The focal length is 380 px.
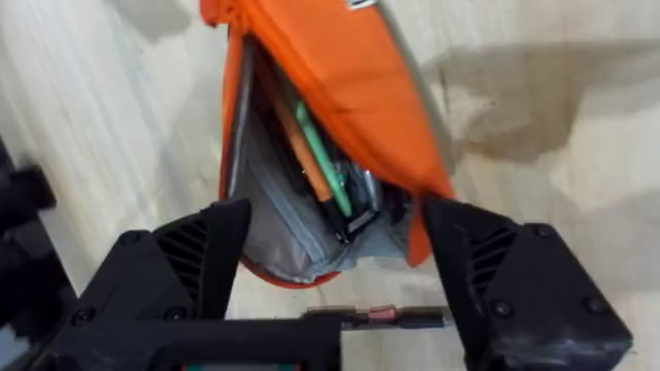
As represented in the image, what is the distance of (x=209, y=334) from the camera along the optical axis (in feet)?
0.32

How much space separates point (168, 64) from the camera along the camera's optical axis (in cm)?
30.2

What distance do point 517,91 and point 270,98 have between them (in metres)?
0.15

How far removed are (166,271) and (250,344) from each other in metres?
0.05

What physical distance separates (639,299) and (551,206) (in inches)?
3.25

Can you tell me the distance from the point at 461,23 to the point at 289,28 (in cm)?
11.2

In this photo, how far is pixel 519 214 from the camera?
249 millimetres

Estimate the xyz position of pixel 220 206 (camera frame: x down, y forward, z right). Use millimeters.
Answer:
(12, 172, -52)

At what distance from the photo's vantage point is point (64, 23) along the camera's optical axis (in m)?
0.32

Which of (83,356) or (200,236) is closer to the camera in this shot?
(83,356)

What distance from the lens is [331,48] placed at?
7.20 inches

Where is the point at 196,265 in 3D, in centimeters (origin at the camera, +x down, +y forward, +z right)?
(3.2, 14.0, -5.1)

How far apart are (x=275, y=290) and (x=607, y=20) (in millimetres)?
305

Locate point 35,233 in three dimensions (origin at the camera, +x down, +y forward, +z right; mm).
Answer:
(61, 430, -342)

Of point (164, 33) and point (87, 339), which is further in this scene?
point (164, 33)

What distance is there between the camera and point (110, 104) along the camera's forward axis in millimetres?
336

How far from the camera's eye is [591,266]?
244mm

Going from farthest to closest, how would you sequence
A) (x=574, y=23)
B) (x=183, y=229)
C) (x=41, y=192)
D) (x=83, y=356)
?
(x=41, y=192) > (x=574, y=23) > (x=183, y=229) > (x=83, y=356)

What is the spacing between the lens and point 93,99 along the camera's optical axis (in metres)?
0.34

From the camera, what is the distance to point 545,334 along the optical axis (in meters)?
0.10

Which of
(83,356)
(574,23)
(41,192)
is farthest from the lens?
(41,192)

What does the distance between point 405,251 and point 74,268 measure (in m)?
0.39

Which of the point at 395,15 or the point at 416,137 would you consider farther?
the point at 395,15
